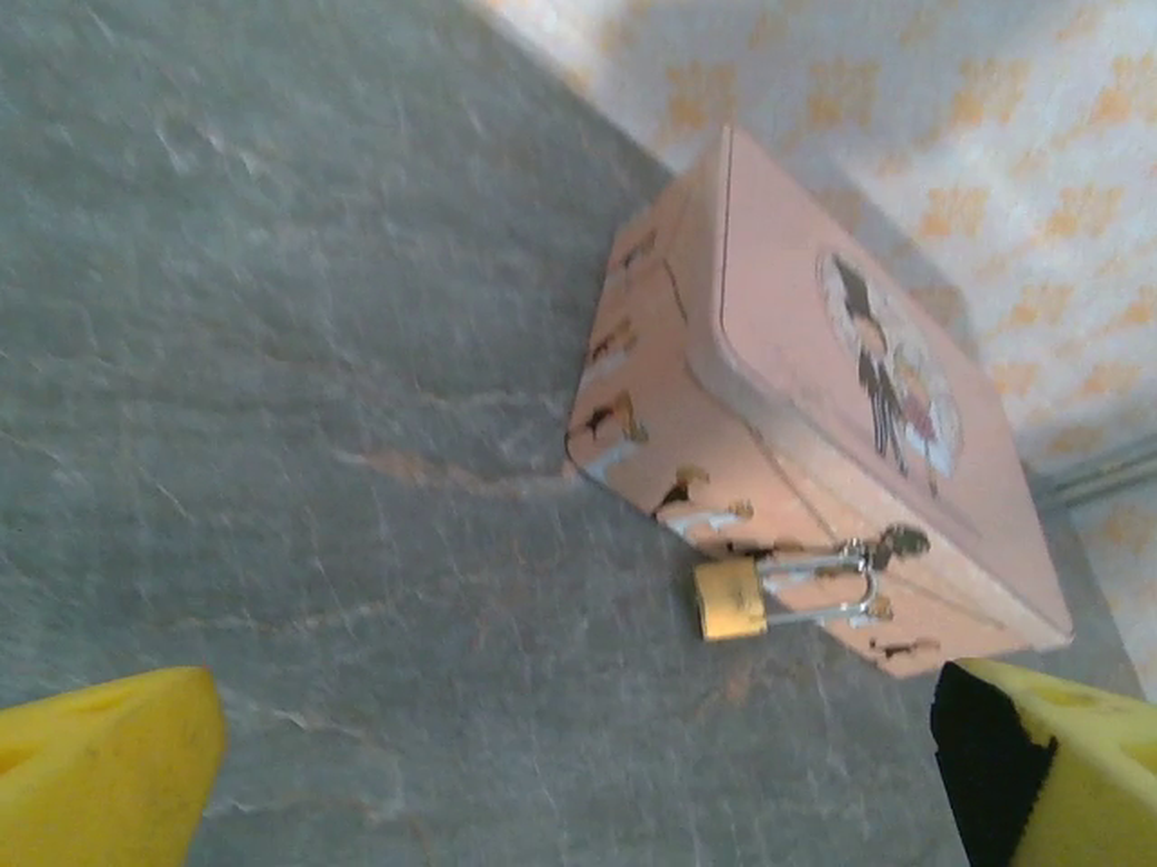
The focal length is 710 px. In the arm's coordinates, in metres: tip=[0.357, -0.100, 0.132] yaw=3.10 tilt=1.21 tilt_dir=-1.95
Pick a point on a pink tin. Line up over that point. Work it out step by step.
Pink tin: pixel (769, 398)
Spot straight below the gripper: (255, 808)
Offset right in the image ≈ 0.109 m
Offset up in the image ≈ 0.126 m
Image right, in the arm's axes = (cos(yaw), sin(yaw)) = (cos(3.10), sin(3.10)) = (-0.999, 0.042)
Image up, in the arm's axes = (-sin(yaw), cos(yaw)) = (-0.042, -0.999)
Move = offset right * image right + offset up * image up = 0.109 * (-0.999, 0.042) + 0.126 * (-0.042, -0.999) = (-0.114, -0.121) m
New position = tip + move = (0.357, -0.100) + (-0.114, -0.121) = (0.243, -0.221) m
Length of the move = sqrt((-0.114)^2 + (-0.121)^2) = 0.166 m
Lined up already (within 0.02 m)? 0.166 >= 0.02, so no
